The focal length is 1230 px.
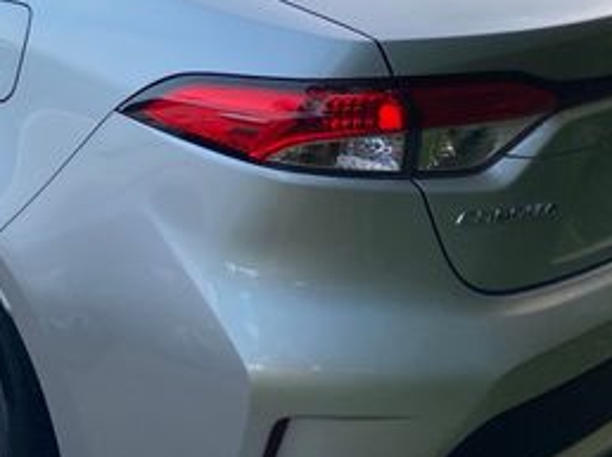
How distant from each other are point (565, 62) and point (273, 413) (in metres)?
0.74

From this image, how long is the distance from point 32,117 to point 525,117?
844 millimetres

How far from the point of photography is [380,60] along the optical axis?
1895mm

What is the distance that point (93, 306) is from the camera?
6.80ft

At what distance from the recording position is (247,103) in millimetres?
1923

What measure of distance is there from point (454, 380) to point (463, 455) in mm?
155

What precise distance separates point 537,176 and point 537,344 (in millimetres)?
274

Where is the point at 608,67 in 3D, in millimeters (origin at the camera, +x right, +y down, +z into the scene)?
(506, -274, 2136)

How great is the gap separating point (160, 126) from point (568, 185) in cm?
69

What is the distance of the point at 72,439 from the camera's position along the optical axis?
2.24 metres

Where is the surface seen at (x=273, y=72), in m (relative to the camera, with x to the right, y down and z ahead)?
(-0.05, -0.24, 1.91)

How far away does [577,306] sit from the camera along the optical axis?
2.15 m

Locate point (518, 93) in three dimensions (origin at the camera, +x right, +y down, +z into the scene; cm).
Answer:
(34, -22, 201)

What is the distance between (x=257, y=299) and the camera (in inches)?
76.1

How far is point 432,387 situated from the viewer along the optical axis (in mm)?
1969

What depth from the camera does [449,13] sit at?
2033mm

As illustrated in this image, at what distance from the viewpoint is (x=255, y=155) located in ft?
6.30

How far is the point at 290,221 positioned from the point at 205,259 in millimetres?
152
